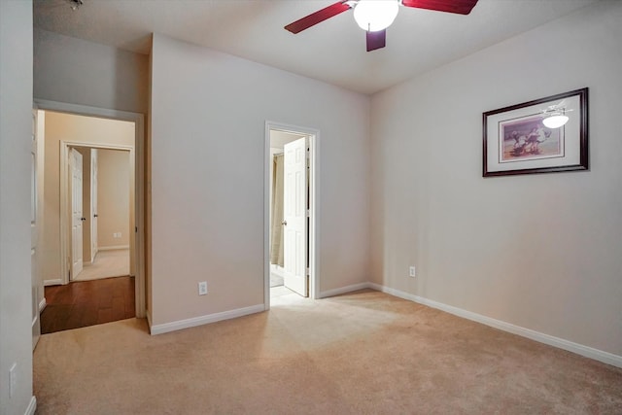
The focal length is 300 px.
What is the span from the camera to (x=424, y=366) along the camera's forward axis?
2146mm

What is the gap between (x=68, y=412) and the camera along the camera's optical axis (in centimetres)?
167

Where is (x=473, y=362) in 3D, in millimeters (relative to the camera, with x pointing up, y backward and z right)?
(-1149, -2213, 1210)

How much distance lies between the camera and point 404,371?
2.08 meters

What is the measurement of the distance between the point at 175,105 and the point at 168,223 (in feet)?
3.56

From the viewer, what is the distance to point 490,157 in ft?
9.38

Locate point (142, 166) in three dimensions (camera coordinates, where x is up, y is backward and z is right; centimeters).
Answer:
(41, -303, -171)

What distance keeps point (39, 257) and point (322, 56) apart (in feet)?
10.6

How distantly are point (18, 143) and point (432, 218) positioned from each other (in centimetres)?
344

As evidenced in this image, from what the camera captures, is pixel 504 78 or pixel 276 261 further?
pixel 276 261

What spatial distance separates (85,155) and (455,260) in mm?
6812

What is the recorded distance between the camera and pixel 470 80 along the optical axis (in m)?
3.01

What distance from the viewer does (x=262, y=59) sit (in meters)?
3.10

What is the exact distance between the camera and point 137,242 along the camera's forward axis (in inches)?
120

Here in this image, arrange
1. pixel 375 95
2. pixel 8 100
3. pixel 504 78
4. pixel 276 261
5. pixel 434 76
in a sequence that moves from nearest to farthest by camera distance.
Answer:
pixel 8 100 → pixel 504 78 → pixel 434 76 → pixel 375 95 → pixel 276 261

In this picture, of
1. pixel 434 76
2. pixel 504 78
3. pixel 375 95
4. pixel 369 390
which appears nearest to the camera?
pixel 369 390

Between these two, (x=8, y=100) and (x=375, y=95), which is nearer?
(x=8, y=100)

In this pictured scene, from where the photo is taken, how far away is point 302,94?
3.51 m

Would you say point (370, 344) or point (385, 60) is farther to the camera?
point (385, 60)

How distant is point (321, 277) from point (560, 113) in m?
2.83

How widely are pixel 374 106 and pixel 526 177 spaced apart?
2.10 metres

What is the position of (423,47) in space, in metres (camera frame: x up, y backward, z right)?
(1.52, -2.82, 1.06)

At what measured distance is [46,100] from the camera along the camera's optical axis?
8.46ft
